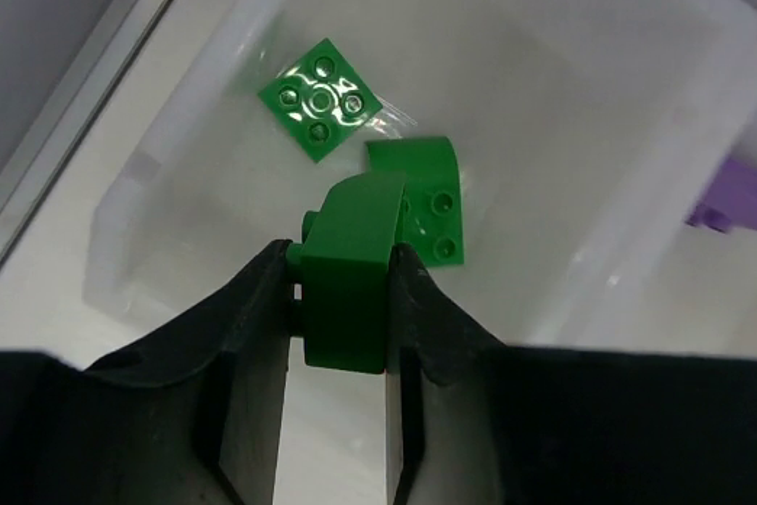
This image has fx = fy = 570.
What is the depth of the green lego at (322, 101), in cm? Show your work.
True size ≈ 3.3 cm
Endpoints: (292, 66), (350, 134)
Apparent size = √((350 − 292)² + (134 − 66)²) = 89 px
Distance from the camera = focal length × true size ÷ apparent size = 570 × 3.3 ÷ 89 = 21.1 cm
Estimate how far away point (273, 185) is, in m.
0.223
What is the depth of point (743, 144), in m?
0.200
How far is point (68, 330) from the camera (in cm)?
22.0
